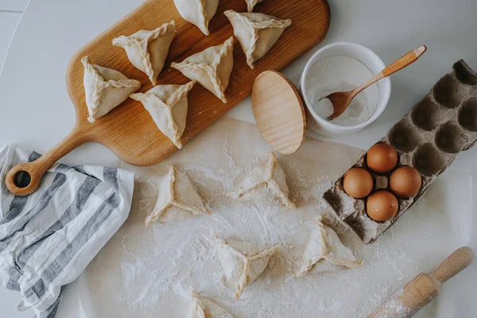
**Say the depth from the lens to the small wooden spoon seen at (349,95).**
84.8 cm

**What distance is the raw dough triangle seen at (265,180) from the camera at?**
88.3 cm

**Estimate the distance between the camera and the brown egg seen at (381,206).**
83.0 cm

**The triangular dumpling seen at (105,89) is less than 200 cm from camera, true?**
yes

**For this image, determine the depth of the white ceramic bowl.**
87.0 cm

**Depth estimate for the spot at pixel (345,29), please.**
91.5 cm

